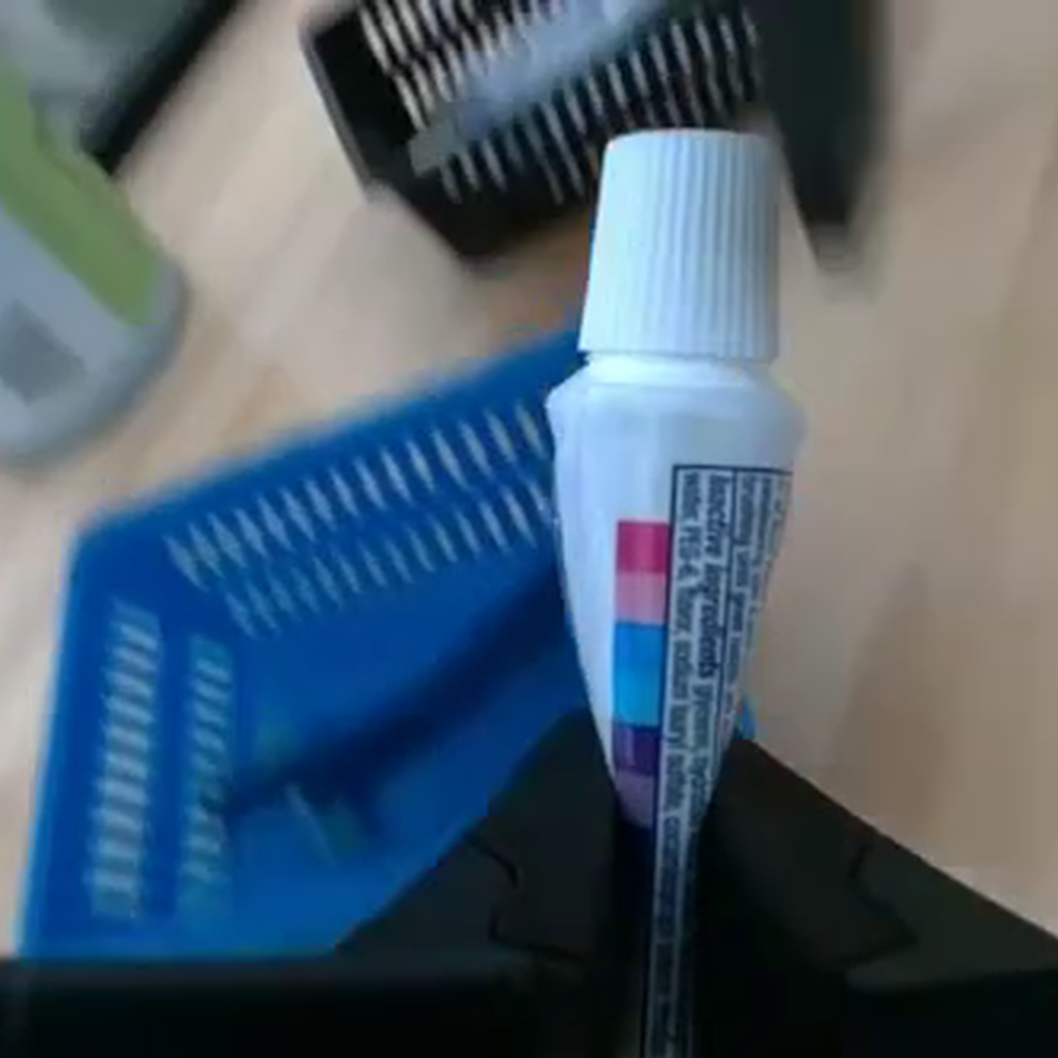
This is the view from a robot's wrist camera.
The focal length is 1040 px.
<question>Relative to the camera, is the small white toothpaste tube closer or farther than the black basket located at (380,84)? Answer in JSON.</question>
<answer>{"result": "closer"}</answer>
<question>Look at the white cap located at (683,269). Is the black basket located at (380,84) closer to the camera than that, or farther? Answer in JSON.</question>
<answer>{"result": "farther"}</answer>
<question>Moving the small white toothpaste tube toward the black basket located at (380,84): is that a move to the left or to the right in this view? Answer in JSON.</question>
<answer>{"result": "left"}</answer>
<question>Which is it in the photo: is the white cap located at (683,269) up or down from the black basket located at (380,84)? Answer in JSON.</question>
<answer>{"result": "down"}</answer>
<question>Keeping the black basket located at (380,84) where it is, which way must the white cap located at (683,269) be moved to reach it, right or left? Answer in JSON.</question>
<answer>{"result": "left"}</answer>
